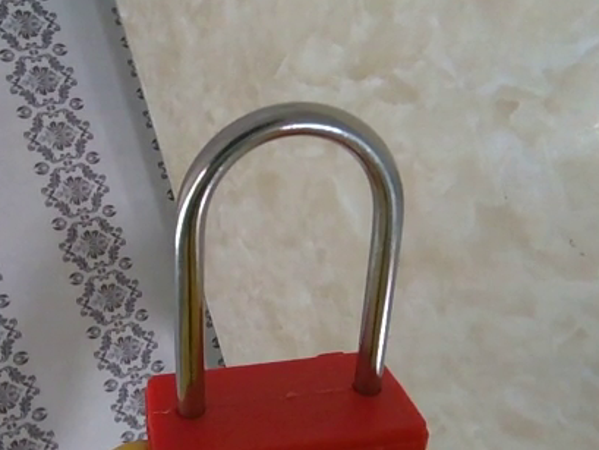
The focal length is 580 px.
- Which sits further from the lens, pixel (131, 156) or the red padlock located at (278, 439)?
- I'd go with pixel (131, 156).
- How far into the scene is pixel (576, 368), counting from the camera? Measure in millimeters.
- Its depth is about 277 mm.
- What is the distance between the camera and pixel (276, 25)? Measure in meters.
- Looks like 0.384 m.
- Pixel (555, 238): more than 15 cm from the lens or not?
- Yes.
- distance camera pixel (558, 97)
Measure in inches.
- It's about 10.1 in away.
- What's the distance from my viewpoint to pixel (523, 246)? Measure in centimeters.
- The camera is 28.4 cm from pixel (523, 246).
